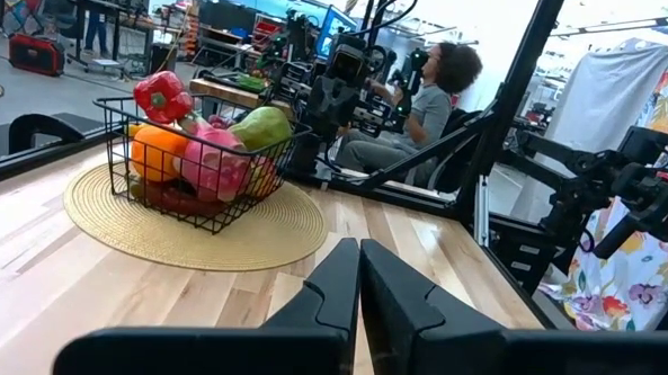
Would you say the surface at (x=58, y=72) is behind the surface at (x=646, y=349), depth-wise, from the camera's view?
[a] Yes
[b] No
a
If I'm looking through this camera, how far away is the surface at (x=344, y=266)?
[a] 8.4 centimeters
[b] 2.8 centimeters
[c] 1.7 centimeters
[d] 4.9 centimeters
a
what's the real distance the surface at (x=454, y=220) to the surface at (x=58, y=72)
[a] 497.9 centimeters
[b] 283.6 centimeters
a
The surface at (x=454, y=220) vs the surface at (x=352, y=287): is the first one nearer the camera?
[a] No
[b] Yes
a
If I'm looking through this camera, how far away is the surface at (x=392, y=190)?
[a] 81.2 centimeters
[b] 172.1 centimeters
a
